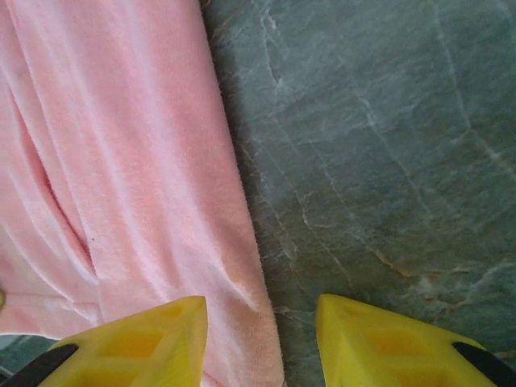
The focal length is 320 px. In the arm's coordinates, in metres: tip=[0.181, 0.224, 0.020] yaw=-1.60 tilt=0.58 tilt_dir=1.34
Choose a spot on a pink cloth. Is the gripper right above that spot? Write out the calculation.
Pink cloth: at (126, 221)
Where the gripper would land: (262, 309)
Offset right in the image ≈ -0.057 m
Offset up in the image ≈ 0.014 m
Image right, in the arm's axes = (cos(yaw), sin(yaw)) = (cos(-1.60), sin(-1.60)) = (-0.029, -1.000)
Image up, in the arm's axes = (-sin(yaw), cos(yaw)) = (1.000, -0.029)
Move = offset right · image right + offset up · image up = -0.057 · (-0.029, -1.000) + 0.014 · (1.000, -0.029) = (0.016, 0.057) m
Goal = tip + move = (0.181, 0.224) + (0.016, 0.057) = (0.197, 0.281) m
Distance to move = √(0.016² + 0.057²) = 0.059 m
Lined up (within 0.02 m)? 0.059 ≥ 0.02, so no
